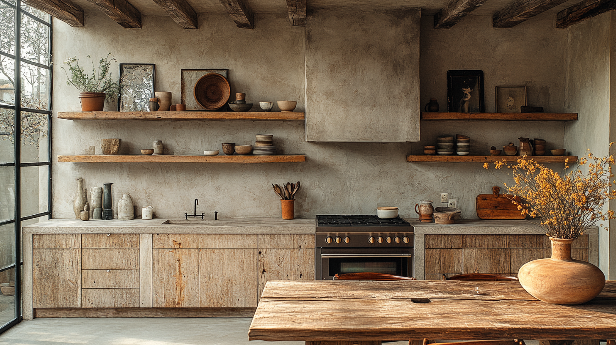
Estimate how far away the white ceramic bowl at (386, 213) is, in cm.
405.1
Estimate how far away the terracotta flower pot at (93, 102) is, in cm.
408.2
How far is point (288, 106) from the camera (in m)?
4.109
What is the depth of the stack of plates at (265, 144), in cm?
415.6
